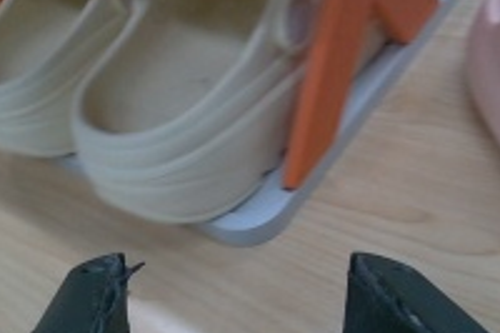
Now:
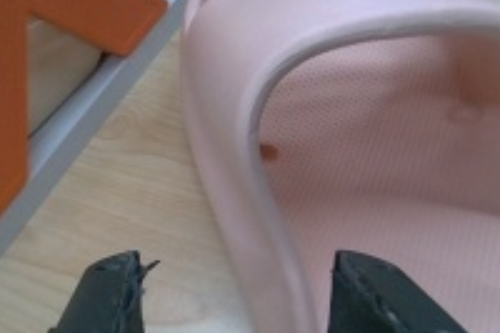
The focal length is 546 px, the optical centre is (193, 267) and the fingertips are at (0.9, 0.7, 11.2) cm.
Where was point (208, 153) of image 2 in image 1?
out of view
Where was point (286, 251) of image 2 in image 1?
out of view
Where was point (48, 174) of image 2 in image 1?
[348, 135]
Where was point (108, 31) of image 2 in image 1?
[404, 21]
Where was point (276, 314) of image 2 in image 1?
out of view
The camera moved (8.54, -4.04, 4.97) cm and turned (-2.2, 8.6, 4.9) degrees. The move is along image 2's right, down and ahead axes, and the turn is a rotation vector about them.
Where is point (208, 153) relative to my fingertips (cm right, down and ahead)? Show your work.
Same point in image 1: out of view, so can't triangulate
Depth by eye: about 18.2 cm
Right of the camera = (x - centre x) * depth / focal length = (208 - 193) * 18.2 / 546 = 0.5 cm
Down from the camera = (y - centre y) * depth / focal length = (153 - 267) * 18.2 / 546 = -3.8 cm
Offset = (right, down, depth) - fingertips = (0.5, -3.8, 18.2) - (0.9, 0.7, 11.2) = (-0.4, -4.5, 7.0) cm
If I closed now, would that point be between the fingertips? no
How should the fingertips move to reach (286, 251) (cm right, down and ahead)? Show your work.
Same point in image 1: out of view, so can't triangulate
Depth by eye: about 13.3 cm
Right of the camera = (x - centre x) * depth / focal length = (286 - 193) * 13.3 / 546 = 2.3 cm
Down from the camera = (y - centre y) * depth / focal length = (251 - 267) * 13.3 / 546 = -0.4 cm
Offset = (right, down, depth) - fingertips = (2.3, -0.4, 13.3) - (0.9, 0.7, 11.2) = (1.4, -1.1, 2.1) cm
If I closed now, would that point be between the fingertips? no
